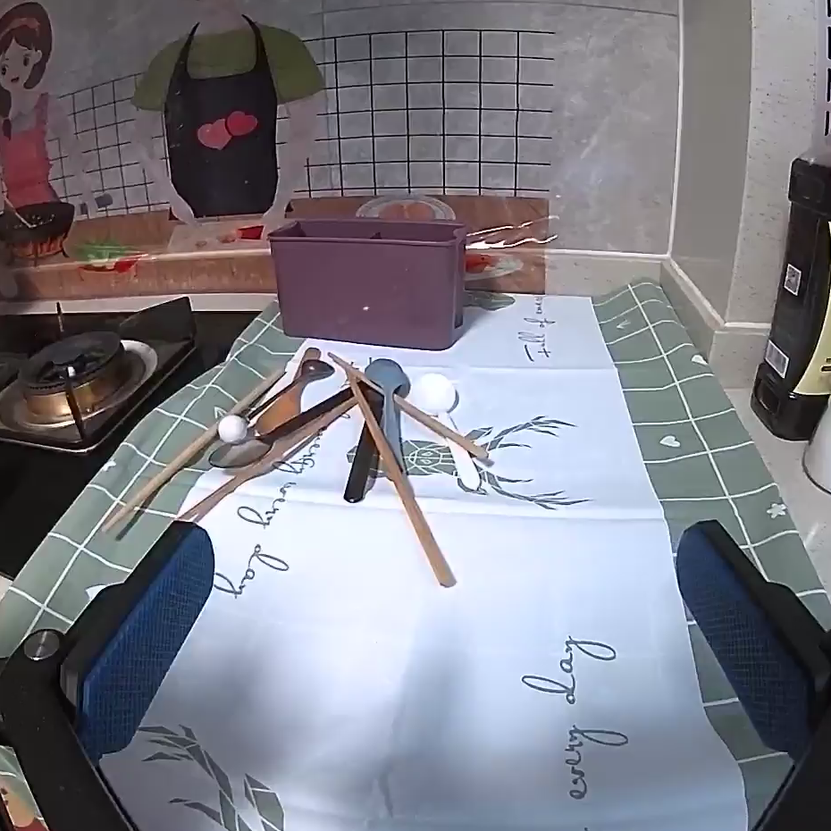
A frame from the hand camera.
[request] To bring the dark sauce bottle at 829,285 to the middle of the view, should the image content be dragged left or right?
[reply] left
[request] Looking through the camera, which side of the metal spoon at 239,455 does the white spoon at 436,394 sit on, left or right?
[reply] right
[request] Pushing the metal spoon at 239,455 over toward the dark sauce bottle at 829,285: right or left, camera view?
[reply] right
